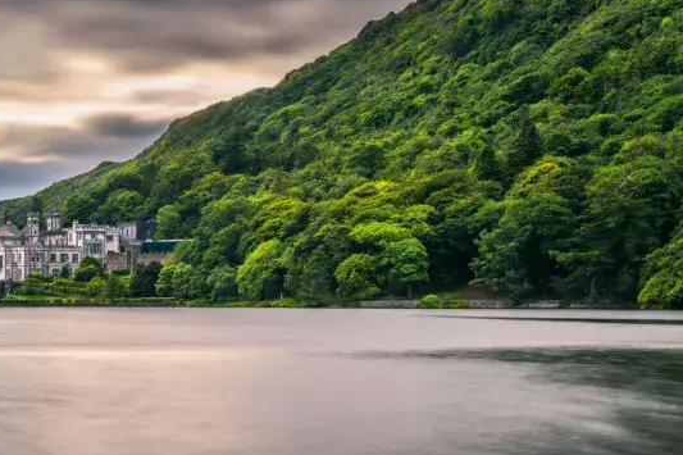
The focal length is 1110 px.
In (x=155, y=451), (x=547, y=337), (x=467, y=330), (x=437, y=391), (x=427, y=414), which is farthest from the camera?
(x=467, y=330)

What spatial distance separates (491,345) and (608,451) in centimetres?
3314

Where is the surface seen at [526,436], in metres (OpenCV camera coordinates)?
(3.75, 4.24, 22.42)

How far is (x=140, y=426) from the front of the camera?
24.7 m

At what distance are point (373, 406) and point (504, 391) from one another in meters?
5.03

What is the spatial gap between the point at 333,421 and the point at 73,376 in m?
15.6

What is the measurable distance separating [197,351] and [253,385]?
1714 centimetres

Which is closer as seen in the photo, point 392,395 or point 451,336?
point 392,395

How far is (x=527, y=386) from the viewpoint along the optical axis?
107ft

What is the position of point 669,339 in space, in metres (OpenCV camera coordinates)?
(16.23, 5.53, 54.99)

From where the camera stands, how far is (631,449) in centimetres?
2035

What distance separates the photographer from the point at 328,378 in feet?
118

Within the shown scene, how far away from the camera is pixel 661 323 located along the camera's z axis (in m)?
73.2

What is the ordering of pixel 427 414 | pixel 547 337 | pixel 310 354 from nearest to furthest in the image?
pixel 427 414 < pixel 310 354 < pixel 547 337

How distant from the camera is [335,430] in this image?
2375 cm

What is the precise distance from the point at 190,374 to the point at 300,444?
1741 centimetres

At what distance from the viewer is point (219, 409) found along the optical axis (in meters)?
28.0

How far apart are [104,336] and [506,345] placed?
26.8 meters

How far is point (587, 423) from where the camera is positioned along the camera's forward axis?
79.1 feet

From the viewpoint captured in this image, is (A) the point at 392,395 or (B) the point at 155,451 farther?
(A) the point at 392,395

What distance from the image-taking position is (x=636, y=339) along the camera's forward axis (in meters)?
56.2

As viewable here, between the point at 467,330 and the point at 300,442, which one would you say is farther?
the point at 467,330

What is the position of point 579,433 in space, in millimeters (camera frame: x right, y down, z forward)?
(4873, 4221, 22602)
